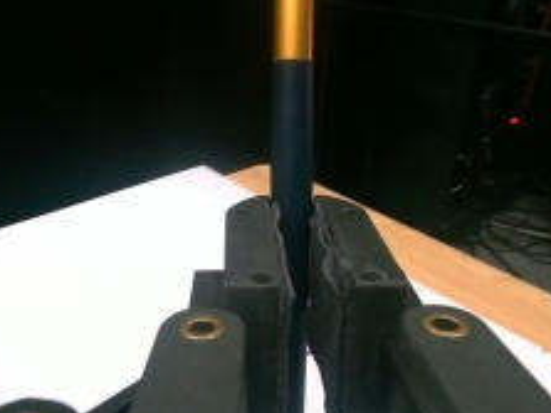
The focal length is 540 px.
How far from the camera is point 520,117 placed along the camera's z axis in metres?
1.901

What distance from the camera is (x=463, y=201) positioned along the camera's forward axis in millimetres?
1740

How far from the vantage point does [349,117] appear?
1608mm

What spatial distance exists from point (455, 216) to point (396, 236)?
126.7 cm

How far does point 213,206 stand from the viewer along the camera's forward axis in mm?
541

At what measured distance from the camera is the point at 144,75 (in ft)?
2.954

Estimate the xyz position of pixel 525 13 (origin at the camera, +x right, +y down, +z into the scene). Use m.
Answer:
(0.771, -0.598, 1.704)

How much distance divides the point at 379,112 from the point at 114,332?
1398 millimetres

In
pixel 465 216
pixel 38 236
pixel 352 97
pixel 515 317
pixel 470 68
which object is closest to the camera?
pixel 515 317

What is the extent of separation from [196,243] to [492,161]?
1587 millimetres

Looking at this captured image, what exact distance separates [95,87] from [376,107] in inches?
39.97

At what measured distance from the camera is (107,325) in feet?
1.242

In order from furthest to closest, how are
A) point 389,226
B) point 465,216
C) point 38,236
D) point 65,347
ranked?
point 465,216 > point 389,226 > point 38,236 > point 65,347

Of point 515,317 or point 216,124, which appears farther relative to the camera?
point 216,124

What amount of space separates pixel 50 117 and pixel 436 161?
115.2cm

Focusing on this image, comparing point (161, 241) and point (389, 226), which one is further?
point (389, 226)

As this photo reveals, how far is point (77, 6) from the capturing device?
0.781m

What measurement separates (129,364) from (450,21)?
993 millimetres

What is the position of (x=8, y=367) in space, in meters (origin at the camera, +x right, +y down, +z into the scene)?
(-0.173, 0.104, 0.337)

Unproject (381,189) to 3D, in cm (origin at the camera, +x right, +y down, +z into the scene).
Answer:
(33.5, -5.5, 173.1)

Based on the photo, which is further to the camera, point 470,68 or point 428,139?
point 428,139

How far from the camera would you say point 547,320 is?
0.435 metres

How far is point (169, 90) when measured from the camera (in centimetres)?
95.8
